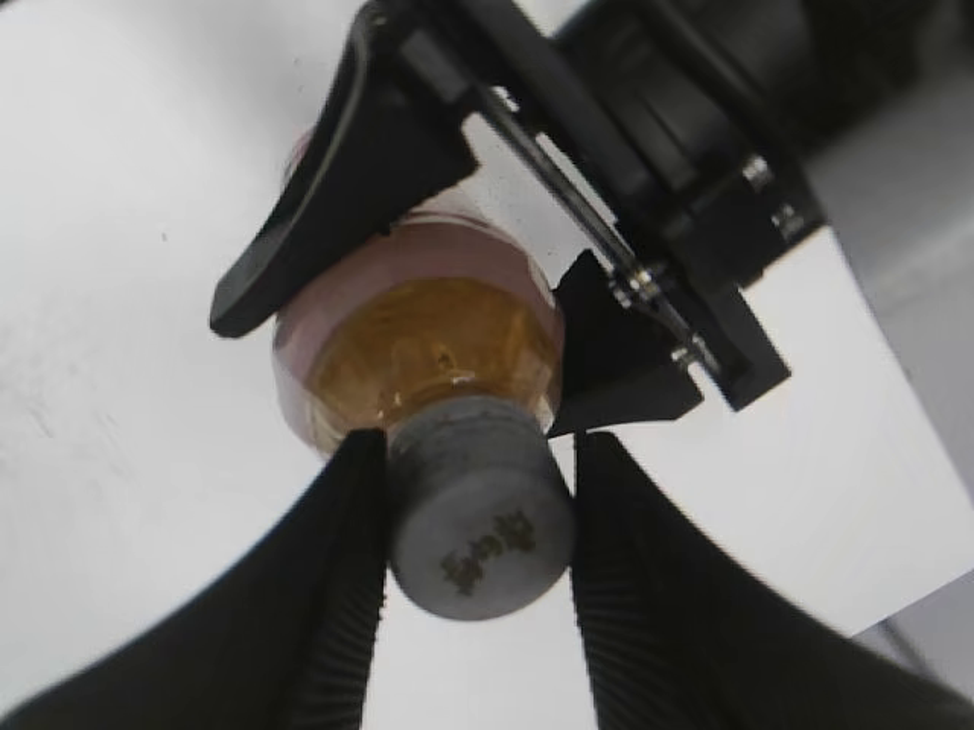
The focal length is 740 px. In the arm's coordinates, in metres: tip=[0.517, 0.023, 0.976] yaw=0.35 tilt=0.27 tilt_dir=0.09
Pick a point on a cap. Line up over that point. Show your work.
Cap: pixel (478, 523)
Going straight down, the gripper lands at: (483, 493)
Offset right in the image ≈ -0.004 m
Offset up in the image ≈ 0.006 m (measured parallel to the ground, though from here the point appears below the landing spot)
Image right, in the arm's axes = (cos(yaw), sin(yaw)) = (cos(0.35), sin(0.35)) = (0.939, 0.343)
Image up, in the arm's axes = (-sin(yaw), cos(yaw)) = (-0.343, 0.939)
Move = offset right × image right + offset up × image up = -0.004 × (0.939, 0.343) + 0.006 × (-0.343, 0.939) = (-0.006, 0.004) m
Target = tip + move = (0.517, 0.023) + (-0.006, 0.004) = (0.511, 0.027) m
Length of the move = √((-0.006)² + 0.004²) = 0.007 m
Lined up already (within 0.02 m)? 0.007 < 0.02, so yes
